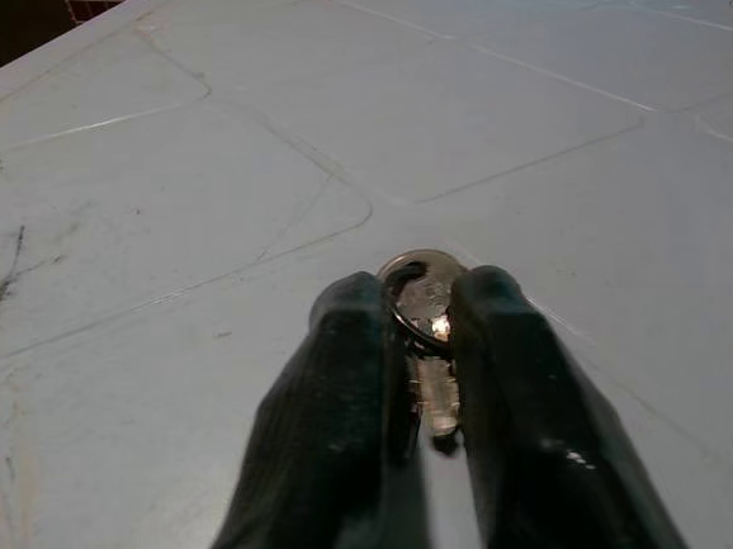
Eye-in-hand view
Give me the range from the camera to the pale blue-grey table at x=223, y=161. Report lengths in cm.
That's 16.8 centimetres.
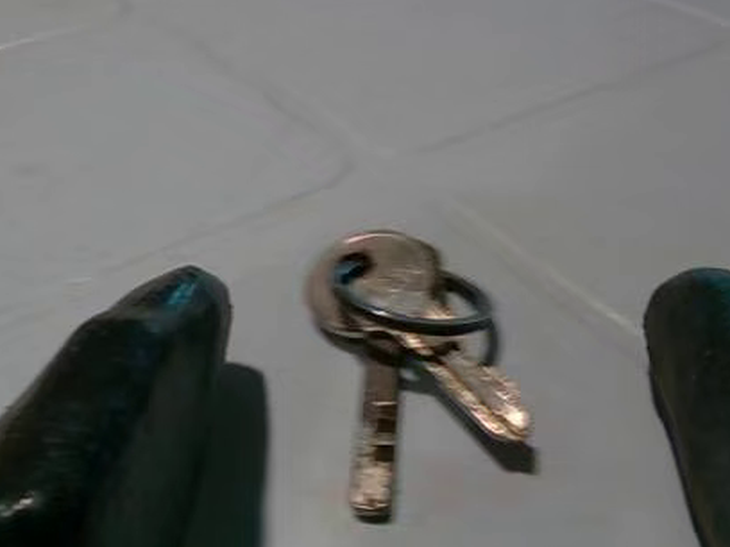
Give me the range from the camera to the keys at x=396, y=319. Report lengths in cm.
That's 10.7 centimetres.
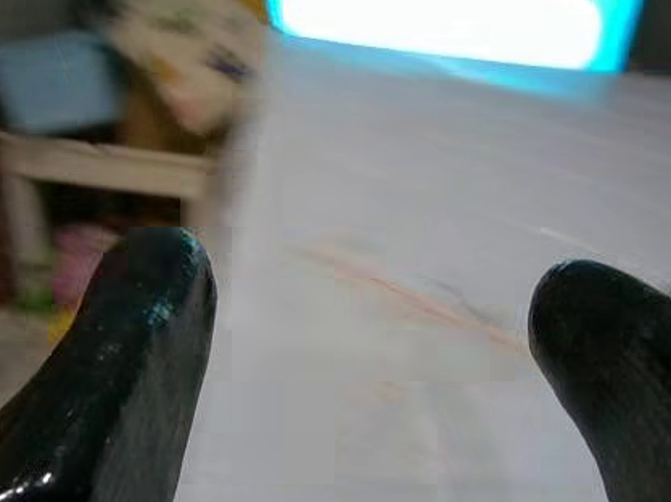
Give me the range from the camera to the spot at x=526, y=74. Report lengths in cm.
That's 81.9 centimetres.
